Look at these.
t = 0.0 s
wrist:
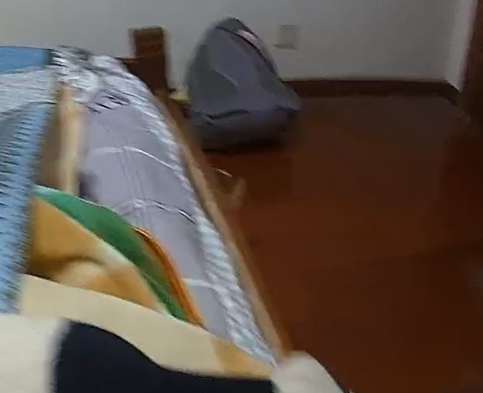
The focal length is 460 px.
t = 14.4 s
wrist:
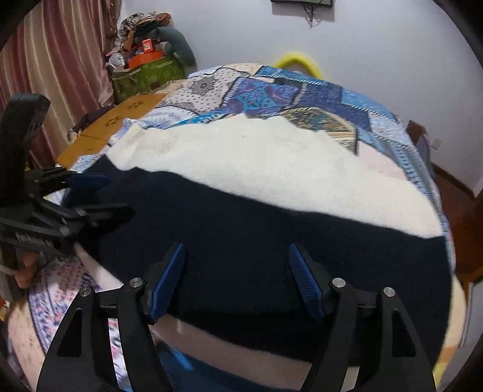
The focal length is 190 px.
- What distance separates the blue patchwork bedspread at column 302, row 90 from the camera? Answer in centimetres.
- Around 45.6 cm.
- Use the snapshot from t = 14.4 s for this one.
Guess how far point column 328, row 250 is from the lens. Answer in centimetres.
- It's roughly 10.9 cm from the lens.
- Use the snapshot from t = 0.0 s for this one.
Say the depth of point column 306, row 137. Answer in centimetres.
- The camera is 160.0 cm from point column 306, row 137.
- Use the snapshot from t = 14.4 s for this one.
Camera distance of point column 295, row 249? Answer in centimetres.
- I'd estimate 9.9 cm.
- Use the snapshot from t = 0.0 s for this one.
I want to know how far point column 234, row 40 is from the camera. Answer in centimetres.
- It's roughly 145.4 cm from the lens.
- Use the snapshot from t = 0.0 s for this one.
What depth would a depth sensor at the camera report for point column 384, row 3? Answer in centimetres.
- Roughly 172.7 cm from the viewpoint.
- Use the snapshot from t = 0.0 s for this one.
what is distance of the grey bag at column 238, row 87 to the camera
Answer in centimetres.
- Around 135.9 cm.
